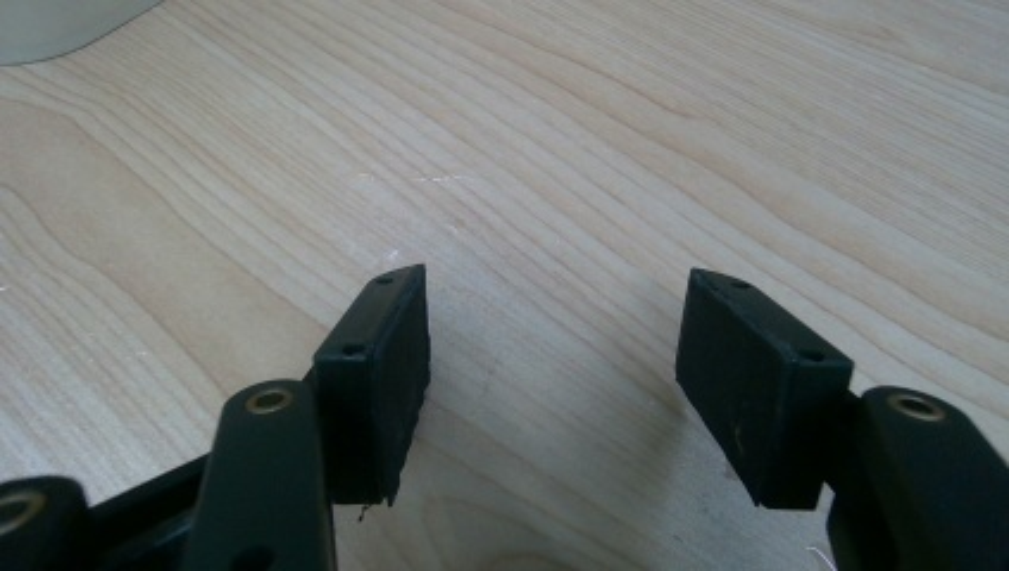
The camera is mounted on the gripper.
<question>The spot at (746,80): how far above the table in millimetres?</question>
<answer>around 0 mm</answer>
